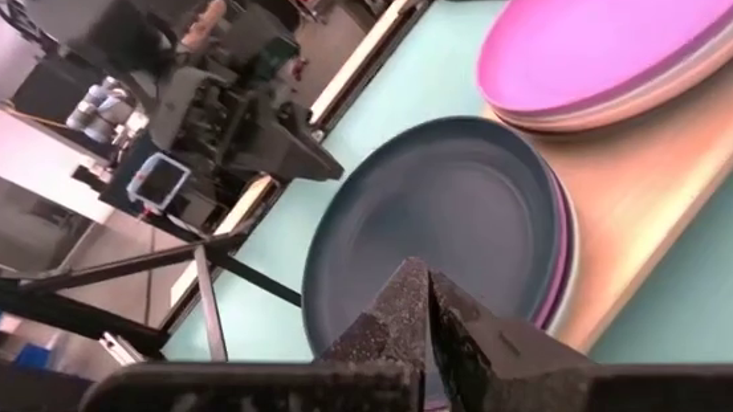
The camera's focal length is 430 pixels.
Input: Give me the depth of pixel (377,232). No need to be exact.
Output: Pixel (377,232) appears at a camera distance of 35 centimeters.
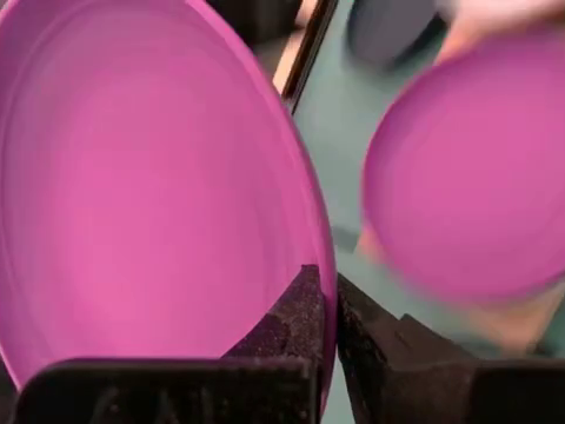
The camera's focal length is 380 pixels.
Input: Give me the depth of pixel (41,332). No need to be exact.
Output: Pixel (41,332) appears at a camera distance of 20 centimeters.
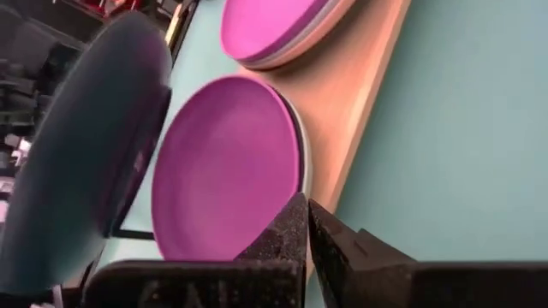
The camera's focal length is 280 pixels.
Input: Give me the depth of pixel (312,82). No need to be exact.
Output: Pixel (312,82) appears at a camera distance of 27 centimeters.
